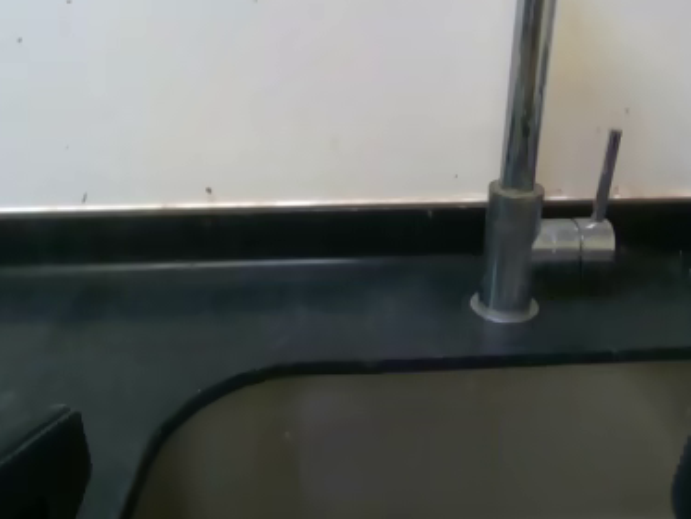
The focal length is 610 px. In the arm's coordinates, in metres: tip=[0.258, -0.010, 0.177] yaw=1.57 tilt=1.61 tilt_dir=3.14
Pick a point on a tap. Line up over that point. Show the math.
Tap: at (534, 104)
Where the gripper would land: below the picture
Gap right in the picture ≈ 0.092 m
Gap up in the picture ≈ 0.316 m
Picture right, in the arm's axes = (cos(yaw), sin(yaw)) = (cos(1.57), sin(1.57)) = (0.001, 1.000)
Picture up, in the arm's axes = (-sin(yaw), cos(yaw)) = (-1.000, 0.001)
Move = gap right · picture right + gap up · picture up = 0.092 · (0.001, 1.000) + 0.316 · (-1.000, 0.001) = (-0.316, 0.092) m
Goal = tip + move = (0.258, -0.010) + (-0.316, 0.092) = (-0.058, 0.082) m
Distance to move = √((-0.316)² + 0.092²) = 0.329 m
Lined up already (within 0.02 m)? 0.329 ≥ 0.02, so no
